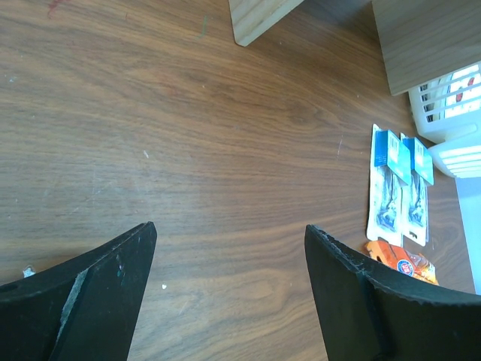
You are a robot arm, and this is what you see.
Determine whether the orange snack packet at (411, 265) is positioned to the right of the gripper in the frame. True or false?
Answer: true
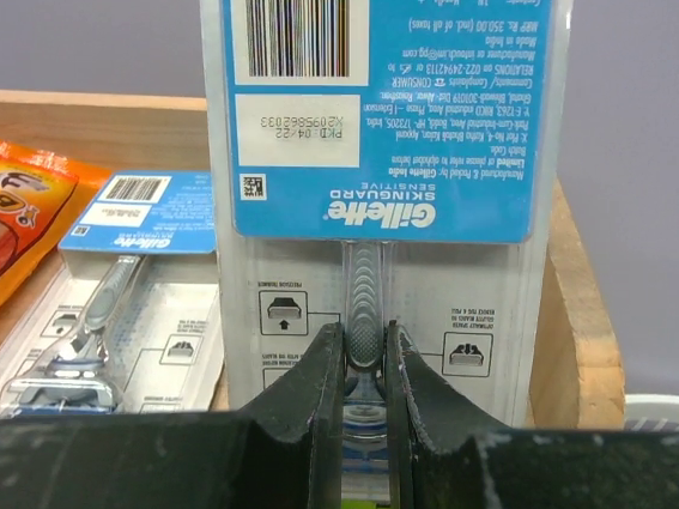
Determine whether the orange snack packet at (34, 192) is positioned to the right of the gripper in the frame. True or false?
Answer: false
